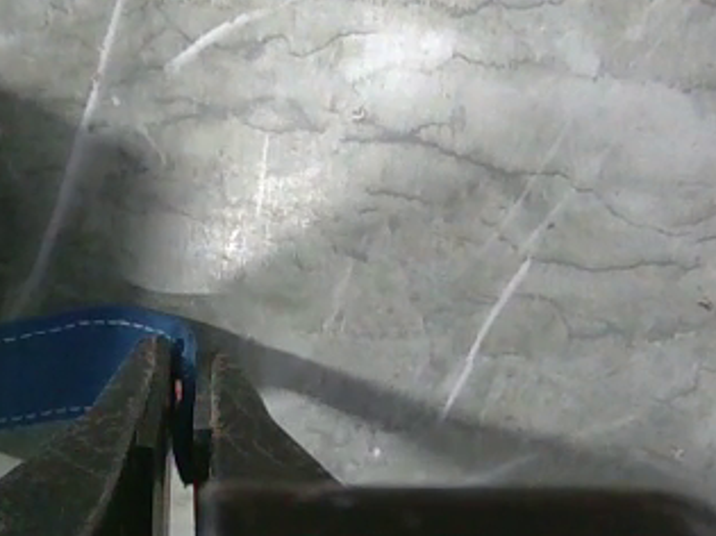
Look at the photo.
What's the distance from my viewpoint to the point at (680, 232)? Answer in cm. 12.3 centimeters
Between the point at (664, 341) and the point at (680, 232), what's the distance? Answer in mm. 16 millimeters
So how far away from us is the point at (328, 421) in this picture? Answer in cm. 15.4 centimeters
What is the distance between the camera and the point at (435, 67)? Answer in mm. 127 millimeters
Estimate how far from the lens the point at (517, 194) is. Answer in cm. 12.9 centimeters
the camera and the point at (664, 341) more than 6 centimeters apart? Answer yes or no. yes
